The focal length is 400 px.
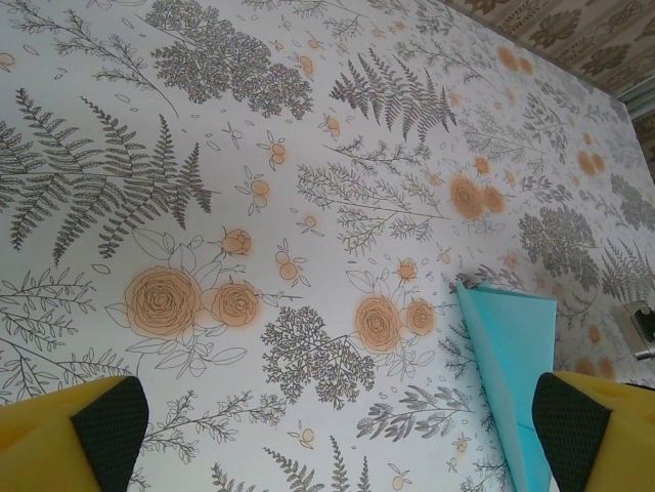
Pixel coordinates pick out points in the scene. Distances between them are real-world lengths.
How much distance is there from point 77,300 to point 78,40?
16.3cm

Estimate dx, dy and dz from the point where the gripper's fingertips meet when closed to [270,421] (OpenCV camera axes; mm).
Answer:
(-37, 68, 138)

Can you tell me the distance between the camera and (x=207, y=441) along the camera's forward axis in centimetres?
21.2

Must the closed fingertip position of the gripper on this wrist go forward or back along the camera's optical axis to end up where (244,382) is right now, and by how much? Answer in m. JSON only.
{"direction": "forward", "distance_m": 0.138}

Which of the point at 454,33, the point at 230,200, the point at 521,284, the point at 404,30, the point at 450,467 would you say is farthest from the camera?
the point at 454,33

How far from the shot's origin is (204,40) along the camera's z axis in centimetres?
29.2

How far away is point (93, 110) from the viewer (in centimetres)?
23.6

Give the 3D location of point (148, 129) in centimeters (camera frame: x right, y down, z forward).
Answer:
(-11.5, -7.4, 25.0)

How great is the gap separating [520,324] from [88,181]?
30.6 cm

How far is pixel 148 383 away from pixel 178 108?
0.174m

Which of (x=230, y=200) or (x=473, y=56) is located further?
(x=473, y=56)

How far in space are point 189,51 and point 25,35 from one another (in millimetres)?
95

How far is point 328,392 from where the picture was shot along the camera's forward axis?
0.255m

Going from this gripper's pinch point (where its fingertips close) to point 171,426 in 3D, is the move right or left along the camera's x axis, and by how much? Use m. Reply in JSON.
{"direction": "left", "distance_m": 0.085}

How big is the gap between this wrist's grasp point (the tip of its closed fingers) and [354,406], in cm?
18.3

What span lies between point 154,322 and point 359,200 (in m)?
0.176

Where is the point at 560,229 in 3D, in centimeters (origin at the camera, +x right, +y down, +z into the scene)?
(26.8, -2.1, 46.2)

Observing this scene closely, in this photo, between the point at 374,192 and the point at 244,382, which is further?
the point at 374,192

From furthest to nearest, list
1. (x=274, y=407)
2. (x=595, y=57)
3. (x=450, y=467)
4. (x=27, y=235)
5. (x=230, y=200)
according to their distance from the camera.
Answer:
(x=595, y=57) > (x=450, y=467) > (x=230, y=200) > (x=274, y=407) > (x=27, y=235)

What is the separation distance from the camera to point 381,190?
1.101ft

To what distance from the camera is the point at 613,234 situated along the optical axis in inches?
20.80

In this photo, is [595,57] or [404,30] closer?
[404,30]

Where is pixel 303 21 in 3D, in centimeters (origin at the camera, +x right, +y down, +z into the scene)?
(-2.4, -20.0, 35.2)

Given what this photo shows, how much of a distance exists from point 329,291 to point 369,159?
0.414 ft

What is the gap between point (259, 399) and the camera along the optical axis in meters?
0.233

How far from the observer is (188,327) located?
225mm

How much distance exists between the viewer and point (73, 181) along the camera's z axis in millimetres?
218
